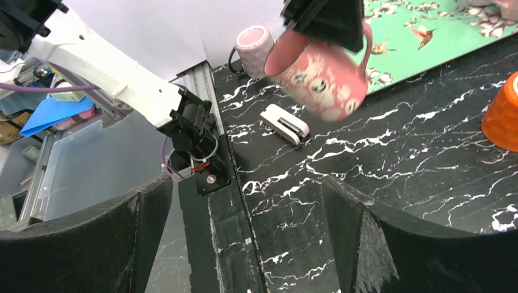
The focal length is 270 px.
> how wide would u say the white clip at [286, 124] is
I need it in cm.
4.3 centimeters
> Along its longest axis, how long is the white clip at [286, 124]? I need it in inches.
3.9 inches
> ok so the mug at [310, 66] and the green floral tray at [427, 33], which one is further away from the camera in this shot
the green floral tray
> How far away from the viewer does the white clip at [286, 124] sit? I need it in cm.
50.6 centimeters
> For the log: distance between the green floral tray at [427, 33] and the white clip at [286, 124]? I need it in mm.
342 millimeters
